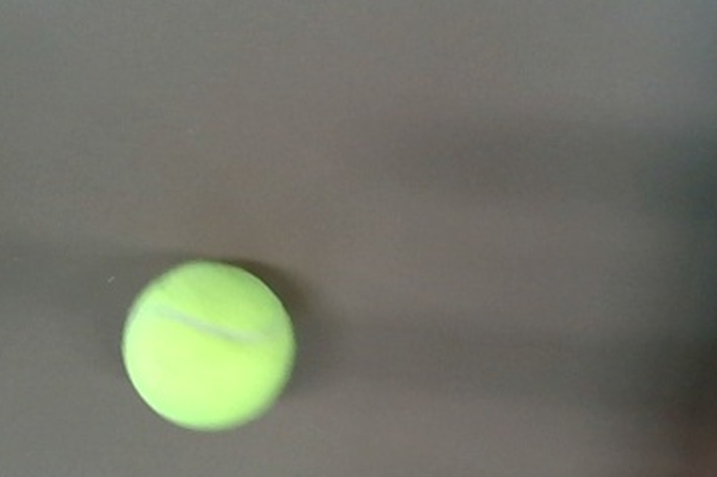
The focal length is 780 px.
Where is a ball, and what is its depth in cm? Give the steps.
Pixel: (209, 345)
Edges: (123, 345), (295, 345)
Size in pixels = 295 - 123 = 172 px
Real size ~ 7.1 cm
Distance = focal length * real size / size in pixels = 780 * 7.1 / 172 = 32.2 cm
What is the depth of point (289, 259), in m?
0.353
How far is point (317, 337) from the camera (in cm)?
36.7
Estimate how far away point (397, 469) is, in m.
0.396
